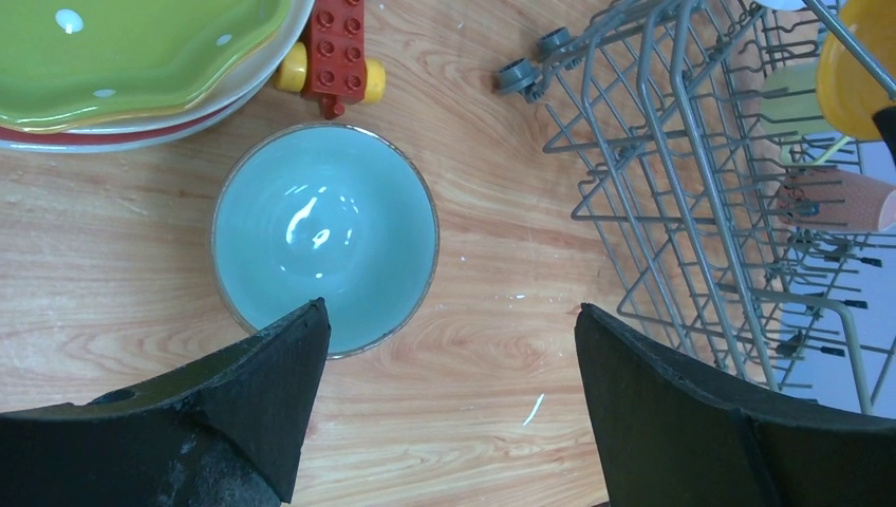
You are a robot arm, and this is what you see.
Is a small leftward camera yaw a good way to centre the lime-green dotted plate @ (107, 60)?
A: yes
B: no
A
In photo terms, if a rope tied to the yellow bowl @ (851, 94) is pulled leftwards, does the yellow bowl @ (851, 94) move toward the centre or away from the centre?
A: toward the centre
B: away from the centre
A
